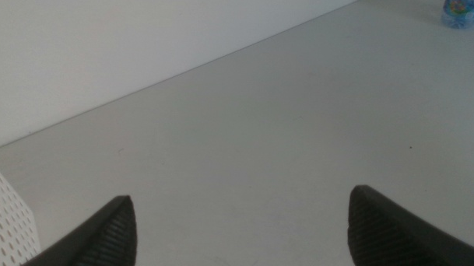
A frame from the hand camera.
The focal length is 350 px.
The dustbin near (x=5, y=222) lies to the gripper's left.
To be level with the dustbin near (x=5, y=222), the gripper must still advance 20.9 cm.
